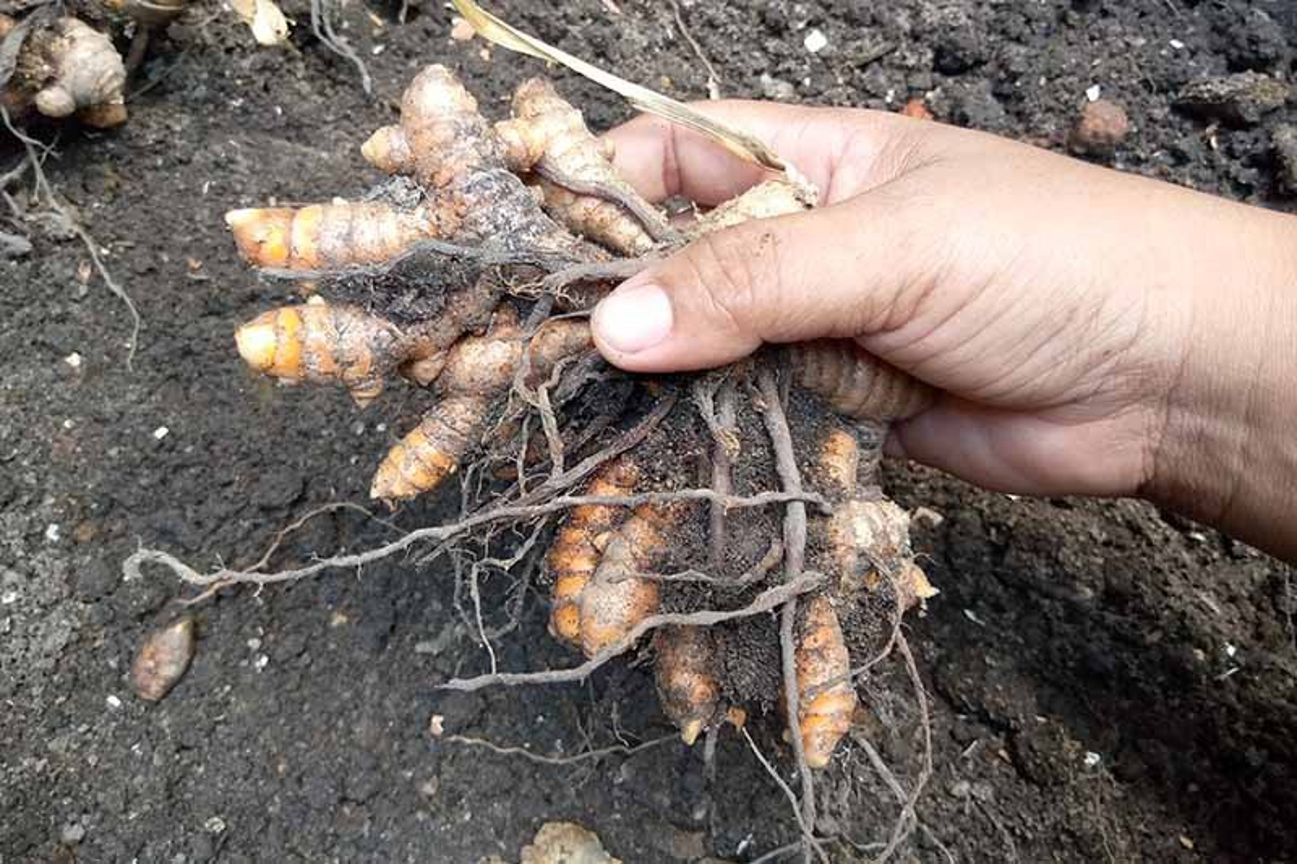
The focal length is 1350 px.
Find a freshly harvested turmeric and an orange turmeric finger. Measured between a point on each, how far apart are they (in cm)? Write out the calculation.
Freshly harvested turmeric: pixel (328, 234), depth ~ 26.1 cm
Orange turmeric finger: pixel (469, 401), depth ~ 27.5 cm
Gap across the image ~ 4.1 cm
Depth gap = 27.5 - 26.1 = 1.4 cm
Distance = sqrt(gap across the image**2 + depth gap**2) = sqrt(4.1**2 + 1.4**2) = 4.3 cm
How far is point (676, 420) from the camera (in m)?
0.274
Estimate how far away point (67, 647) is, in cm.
30.4
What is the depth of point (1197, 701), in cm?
31.4
